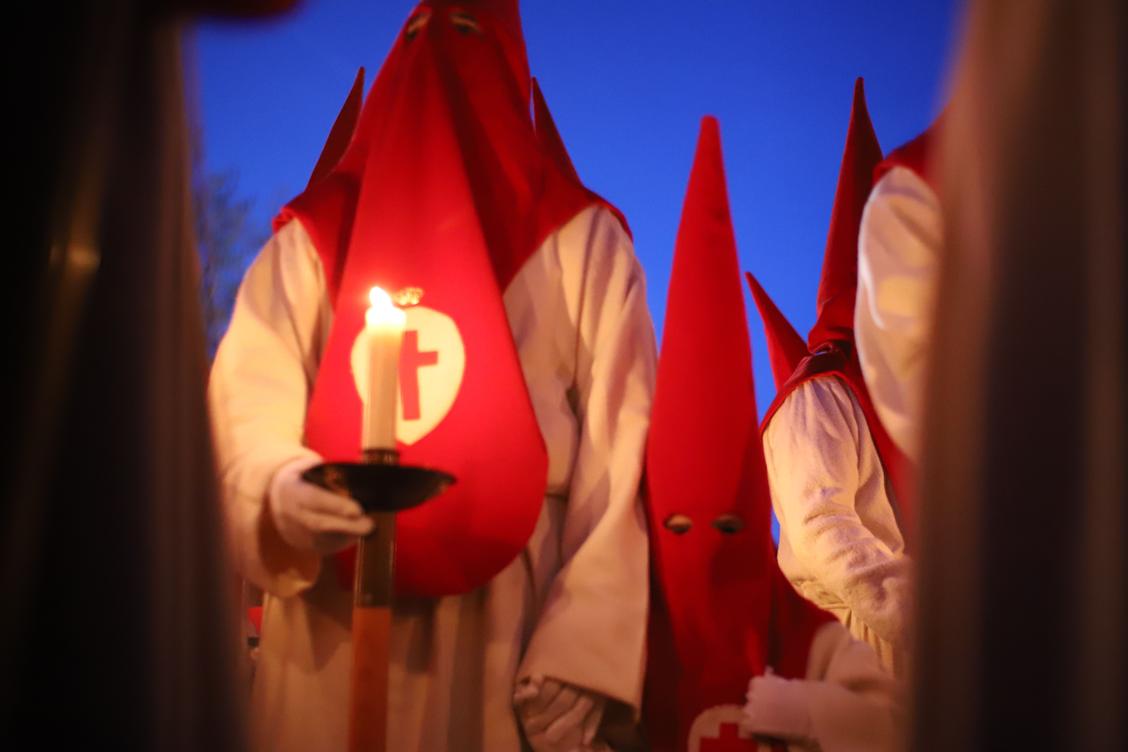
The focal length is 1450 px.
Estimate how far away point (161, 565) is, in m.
1.228
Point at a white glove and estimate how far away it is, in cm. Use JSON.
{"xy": [314, 512], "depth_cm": 173.6}
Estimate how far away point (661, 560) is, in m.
1.933
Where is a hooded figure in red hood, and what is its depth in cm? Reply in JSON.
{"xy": [839, 444], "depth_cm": 305.3}
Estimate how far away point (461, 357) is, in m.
1.957
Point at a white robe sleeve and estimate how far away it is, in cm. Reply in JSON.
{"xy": [601, 470], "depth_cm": 201.7}
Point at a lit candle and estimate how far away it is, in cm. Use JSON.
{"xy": [381, 369], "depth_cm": 165.5}
